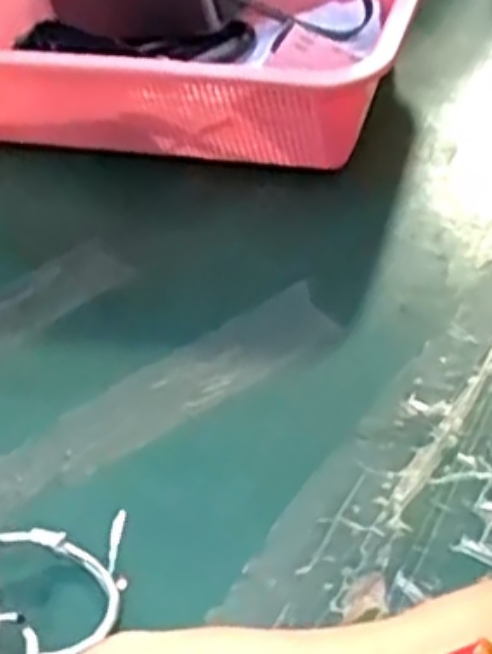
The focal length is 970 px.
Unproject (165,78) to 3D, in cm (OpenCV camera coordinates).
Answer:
(-4.3, -13.4, 53.6)

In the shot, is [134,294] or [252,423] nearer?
[252,423]

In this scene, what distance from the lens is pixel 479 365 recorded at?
1.466 ft

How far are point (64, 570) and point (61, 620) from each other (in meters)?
0.02

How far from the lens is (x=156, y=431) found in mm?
446

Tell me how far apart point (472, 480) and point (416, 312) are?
10.6 cm

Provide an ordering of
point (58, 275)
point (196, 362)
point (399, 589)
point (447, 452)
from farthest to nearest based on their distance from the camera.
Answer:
point (58, 275)
point (196, 362)
point (447, 452)
point (399, 589)

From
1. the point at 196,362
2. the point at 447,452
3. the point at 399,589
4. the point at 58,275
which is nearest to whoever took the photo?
the point at 399,589

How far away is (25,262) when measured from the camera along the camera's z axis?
1.799 ft

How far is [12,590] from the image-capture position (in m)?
0.39

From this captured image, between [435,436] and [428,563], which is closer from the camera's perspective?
[428,563]

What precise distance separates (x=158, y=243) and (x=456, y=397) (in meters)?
0.20

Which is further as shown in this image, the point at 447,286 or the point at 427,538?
the point at 447,286

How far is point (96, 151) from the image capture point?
0.61 metres

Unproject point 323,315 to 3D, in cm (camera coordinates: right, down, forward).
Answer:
(3.9, -0.6, 48.9)

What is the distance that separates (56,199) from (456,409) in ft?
0.91

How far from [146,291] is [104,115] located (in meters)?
0.12

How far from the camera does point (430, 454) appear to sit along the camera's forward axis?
417 millimetres

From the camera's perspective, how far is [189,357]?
478mm

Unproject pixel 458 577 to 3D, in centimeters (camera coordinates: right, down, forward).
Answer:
(8.4, 9.9, 37.4)

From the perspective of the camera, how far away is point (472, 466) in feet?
1.34

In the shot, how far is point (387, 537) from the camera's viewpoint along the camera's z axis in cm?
38.9

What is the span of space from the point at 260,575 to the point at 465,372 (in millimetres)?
136
